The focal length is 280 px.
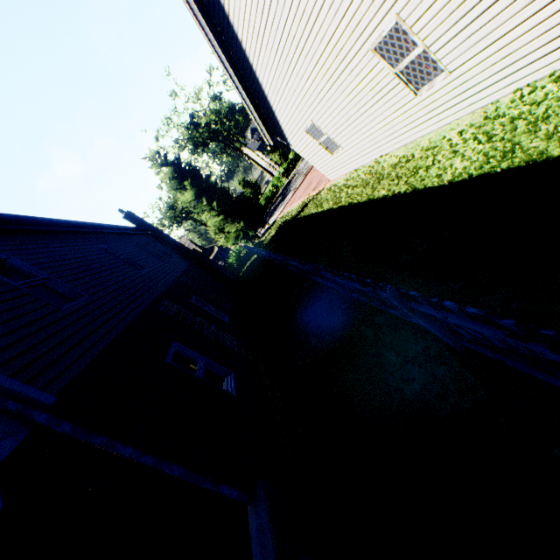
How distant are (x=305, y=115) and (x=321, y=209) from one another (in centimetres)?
342

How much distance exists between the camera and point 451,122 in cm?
664

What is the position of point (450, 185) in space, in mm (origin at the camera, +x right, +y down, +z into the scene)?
(3087, -1722, 5078)

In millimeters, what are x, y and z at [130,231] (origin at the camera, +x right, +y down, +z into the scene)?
(-7672, -2497, 14398)

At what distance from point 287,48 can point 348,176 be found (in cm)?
516

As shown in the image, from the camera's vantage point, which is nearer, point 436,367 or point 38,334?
point 436,367

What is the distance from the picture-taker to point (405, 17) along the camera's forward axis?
17.0 ft

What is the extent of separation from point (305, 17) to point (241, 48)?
3.18 m

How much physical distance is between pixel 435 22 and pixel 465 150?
7.49 ft

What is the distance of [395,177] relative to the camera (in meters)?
7.29

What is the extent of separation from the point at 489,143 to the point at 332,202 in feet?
19.8

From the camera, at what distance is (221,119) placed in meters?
46.3

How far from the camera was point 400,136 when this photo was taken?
8.05m

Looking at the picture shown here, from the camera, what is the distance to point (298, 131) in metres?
11.3

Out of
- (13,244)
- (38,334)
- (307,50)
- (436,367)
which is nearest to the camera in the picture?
(436,367)

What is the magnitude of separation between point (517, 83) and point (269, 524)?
313 inches

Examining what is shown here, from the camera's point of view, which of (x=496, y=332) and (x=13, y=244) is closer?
(x=496, y=332)

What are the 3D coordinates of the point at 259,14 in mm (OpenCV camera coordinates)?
(-525, -6780, 7148)

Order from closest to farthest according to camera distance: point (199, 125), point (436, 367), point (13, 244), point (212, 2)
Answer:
1. point (436, 367)
2. point (13, 244)
3. point (212, 2)
4. point (199, 125)

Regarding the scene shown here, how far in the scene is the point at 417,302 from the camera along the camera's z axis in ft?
9.01

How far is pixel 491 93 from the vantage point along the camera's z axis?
5477 millimetres

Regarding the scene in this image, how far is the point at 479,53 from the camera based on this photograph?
4.98 metres

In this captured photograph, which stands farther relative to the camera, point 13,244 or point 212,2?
point 212,2
